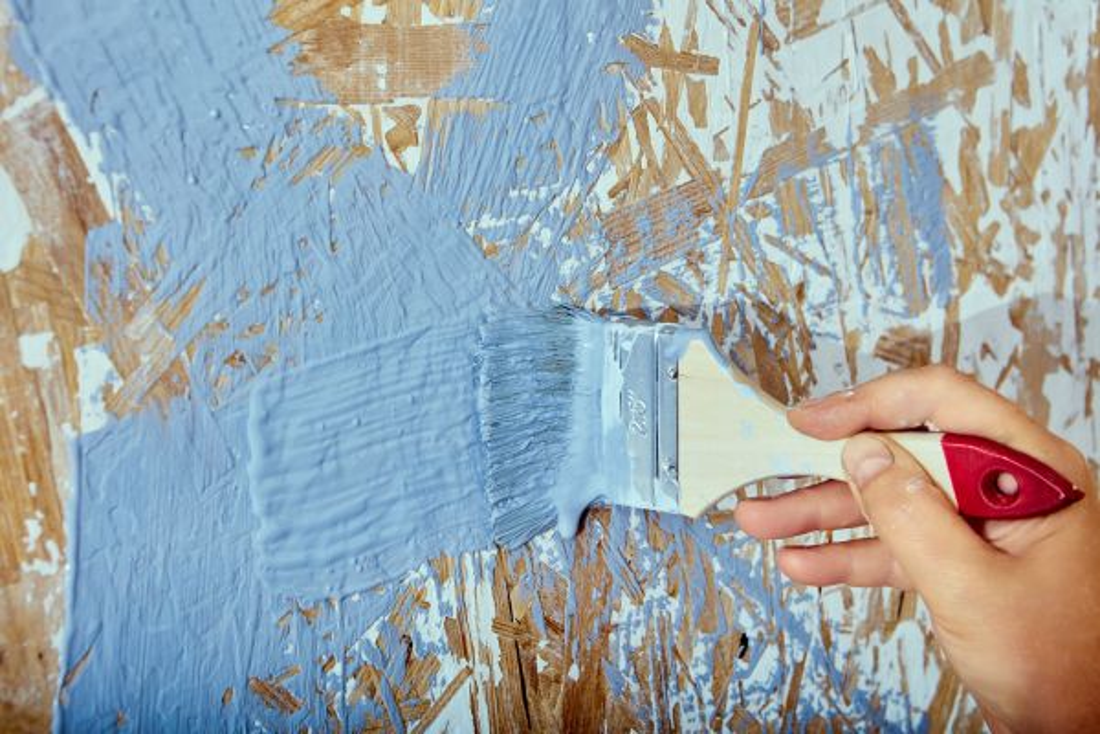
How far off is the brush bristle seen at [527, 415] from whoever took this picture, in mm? about 528 mm
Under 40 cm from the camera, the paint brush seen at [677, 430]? nope
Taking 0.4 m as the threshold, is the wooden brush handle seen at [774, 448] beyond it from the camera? yep
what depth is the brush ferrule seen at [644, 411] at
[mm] about 519 mm
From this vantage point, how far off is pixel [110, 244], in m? about 0.488 m
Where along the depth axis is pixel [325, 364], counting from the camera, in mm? about 512 mm
